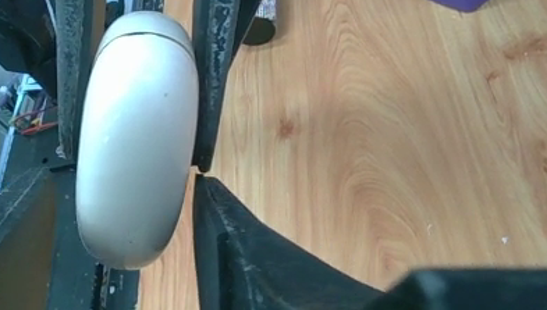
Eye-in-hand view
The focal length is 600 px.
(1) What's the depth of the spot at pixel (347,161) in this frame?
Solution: Around 43.4 cm.
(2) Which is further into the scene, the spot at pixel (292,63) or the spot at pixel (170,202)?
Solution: I'd go with the spot at pixel (292,63).
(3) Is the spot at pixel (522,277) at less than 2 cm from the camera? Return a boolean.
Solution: false
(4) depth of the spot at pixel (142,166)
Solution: It's 10.9 cm away.
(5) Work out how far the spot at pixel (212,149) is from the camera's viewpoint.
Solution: The camera is 13.5 cm from the spot at pixel (212,149).
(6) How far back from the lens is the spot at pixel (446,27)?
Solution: The spot at pixel (446,27) sits about 46.8 cm away.
